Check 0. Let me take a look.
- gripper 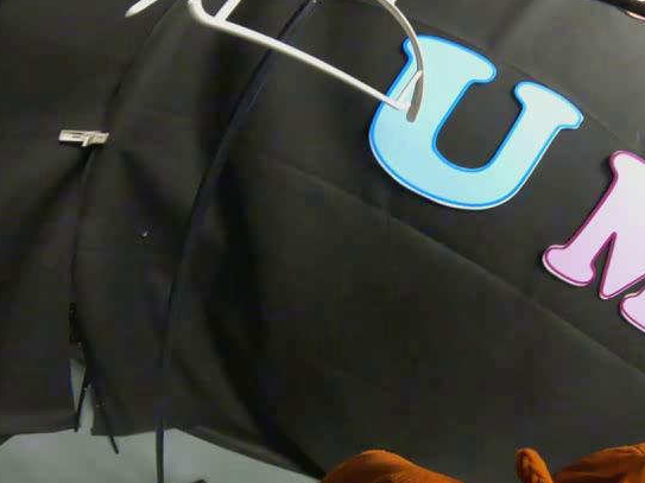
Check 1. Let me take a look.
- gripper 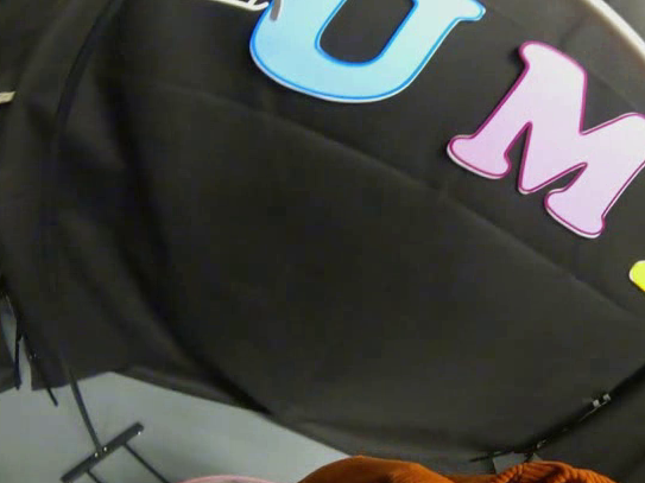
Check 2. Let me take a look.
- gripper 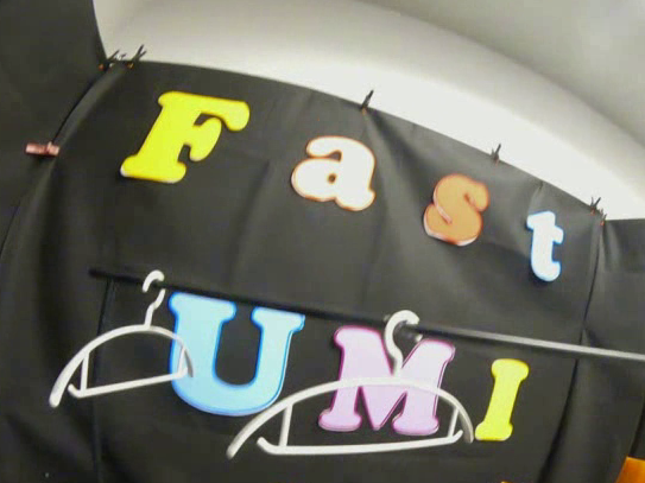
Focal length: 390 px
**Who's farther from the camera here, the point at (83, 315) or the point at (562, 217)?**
point at (562, 217)

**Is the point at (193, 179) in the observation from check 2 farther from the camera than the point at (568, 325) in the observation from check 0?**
yep

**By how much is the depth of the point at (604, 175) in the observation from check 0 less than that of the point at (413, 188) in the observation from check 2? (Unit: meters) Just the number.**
0.585

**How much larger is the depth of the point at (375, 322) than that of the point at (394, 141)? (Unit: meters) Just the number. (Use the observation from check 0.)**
0.116

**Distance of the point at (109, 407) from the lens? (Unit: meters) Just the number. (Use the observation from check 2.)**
0.787

